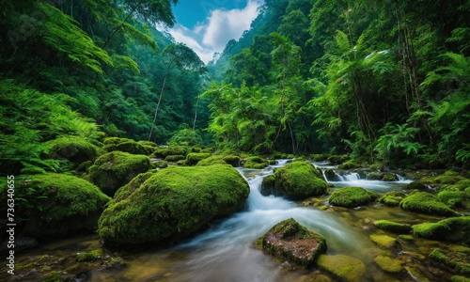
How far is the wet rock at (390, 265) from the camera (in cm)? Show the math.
Endpoints: (373, 259), (403, 269)
Actual size ~ 38.2 cm
Apparent size = sqrt((403 - 373)**2 + (269 - 259)**2) = 32 px
Focal length ~ 220 px
Distance from the camera = focal length * actual size / apparent size = 220 * 38.2 / 32 = 262.6 cm
